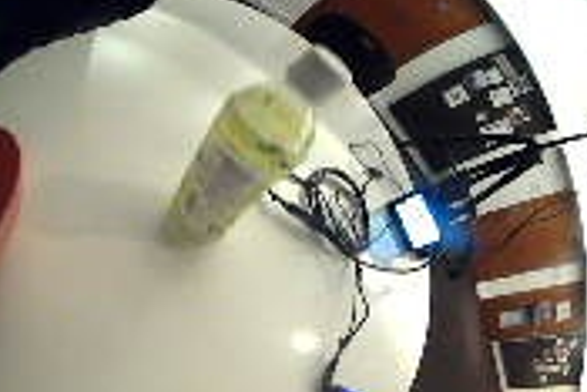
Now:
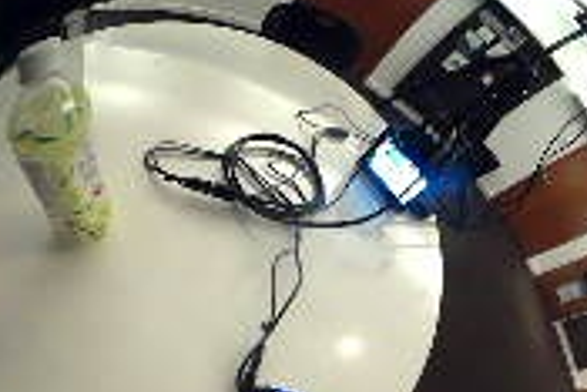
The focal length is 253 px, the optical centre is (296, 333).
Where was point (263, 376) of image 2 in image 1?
[336, 377]
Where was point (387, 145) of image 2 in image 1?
[417, 200]
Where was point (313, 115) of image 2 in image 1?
[360, 151]
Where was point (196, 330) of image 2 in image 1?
[293, 338]
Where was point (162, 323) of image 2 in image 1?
[271, 330]
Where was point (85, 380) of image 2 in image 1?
[209, 377]
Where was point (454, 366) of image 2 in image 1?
hidden
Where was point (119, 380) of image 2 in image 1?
[239, 377]
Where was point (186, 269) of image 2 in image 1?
[286, 286]
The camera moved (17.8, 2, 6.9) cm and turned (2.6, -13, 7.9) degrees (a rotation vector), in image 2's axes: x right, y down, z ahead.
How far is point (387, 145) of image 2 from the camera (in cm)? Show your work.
Match in image 1: (417, 200)
Lens distortion: too large to triangulate
Estimated depth ≈ 37.7 cm
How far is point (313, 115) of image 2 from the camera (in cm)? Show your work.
Match in image 1: (360, 151)
Lens distortion: too large to triangulate
Estimated depth ≈ 44.7 cm
